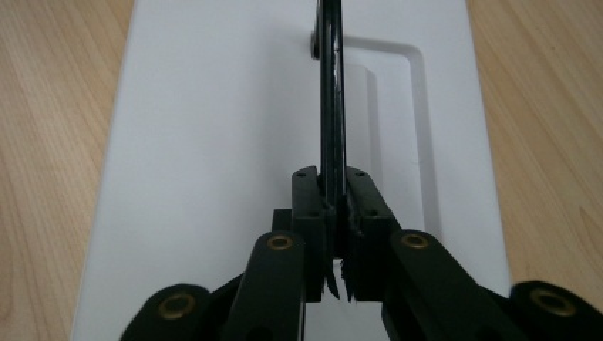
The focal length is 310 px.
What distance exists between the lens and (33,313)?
13.1cm

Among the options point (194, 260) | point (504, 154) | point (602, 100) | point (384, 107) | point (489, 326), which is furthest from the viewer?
point (602, 100)

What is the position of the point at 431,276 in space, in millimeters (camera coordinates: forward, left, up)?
(61, -26, -21)

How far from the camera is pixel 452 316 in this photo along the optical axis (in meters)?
0.05

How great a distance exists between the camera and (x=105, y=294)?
0.384ft

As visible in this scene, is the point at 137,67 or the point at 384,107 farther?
the point at 384,107

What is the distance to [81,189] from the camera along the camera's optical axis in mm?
144

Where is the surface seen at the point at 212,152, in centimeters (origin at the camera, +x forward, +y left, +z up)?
(13.8, 3.9, 0.8)

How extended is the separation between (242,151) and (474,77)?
126 mm

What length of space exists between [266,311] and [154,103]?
0.372ft

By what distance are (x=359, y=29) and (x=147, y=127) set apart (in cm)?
11.3

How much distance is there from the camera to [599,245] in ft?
0.60

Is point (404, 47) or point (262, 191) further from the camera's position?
point (404, 47)

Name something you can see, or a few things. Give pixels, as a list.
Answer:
- lid (212, 142)
- thin black handle (332, 93)

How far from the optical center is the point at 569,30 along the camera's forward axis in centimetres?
21.7

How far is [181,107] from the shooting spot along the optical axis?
0.14 m

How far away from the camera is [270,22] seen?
0.507ft

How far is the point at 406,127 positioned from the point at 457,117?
0.085ft
